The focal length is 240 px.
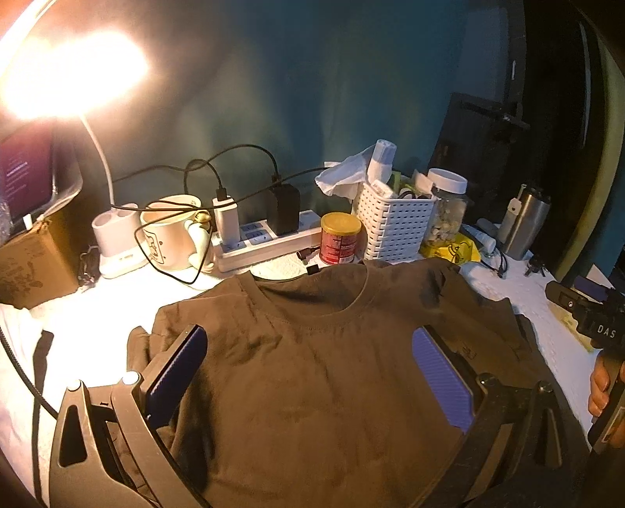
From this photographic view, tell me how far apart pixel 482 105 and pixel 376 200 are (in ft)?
1.420

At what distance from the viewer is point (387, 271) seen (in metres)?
0.293

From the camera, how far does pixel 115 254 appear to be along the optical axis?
11.84 inches

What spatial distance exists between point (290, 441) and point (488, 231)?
0.544 meters

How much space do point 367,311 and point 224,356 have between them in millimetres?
167

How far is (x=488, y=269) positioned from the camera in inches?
13.97

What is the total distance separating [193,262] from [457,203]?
1.300ft

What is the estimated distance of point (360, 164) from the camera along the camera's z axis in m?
0.309

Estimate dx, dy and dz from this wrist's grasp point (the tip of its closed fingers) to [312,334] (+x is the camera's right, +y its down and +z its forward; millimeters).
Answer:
(3, 47, 121)

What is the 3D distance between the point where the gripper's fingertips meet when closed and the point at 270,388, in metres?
0.115

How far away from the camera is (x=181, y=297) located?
27.6 cm

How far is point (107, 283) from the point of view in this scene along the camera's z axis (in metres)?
0.268

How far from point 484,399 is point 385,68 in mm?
343

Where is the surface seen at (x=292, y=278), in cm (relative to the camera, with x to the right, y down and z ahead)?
(-2.3, 2.5, 29.8)

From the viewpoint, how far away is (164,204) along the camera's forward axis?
30.8cm

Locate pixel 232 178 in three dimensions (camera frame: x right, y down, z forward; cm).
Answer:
(-11.2, -11.5, 31.9)

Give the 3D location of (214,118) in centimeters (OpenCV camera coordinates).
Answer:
(-12.8, -18.6, 26.2)

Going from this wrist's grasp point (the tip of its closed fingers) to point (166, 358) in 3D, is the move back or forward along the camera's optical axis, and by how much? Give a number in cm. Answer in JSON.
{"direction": "back", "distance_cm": 5.5}

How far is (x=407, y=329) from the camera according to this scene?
0.254 metres

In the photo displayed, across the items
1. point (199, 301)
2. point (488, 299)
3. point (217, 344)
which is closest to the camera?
point (217, 344)

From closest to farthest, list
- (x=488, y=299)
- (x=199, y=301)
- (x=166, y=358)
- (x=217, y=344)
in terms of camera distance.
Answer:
(x=166, y=358)
(x=217, y=344)
(x=199, y=301)
(x=488, y=299)

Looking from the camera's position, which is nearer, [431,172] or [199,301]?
[199,301]

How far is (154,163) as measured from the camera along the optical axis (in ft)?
0.959

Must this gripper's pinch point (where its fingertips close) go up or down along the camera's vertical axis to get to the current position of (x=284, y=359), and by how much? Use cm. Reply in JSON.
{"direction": "down", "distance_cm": 6.6}

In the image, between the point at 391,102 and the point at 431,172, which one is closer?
the point at 391,102

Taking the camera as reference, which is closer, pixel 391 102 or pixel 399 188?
pixel 391 102

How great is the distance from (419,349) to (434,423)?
14.9 cm
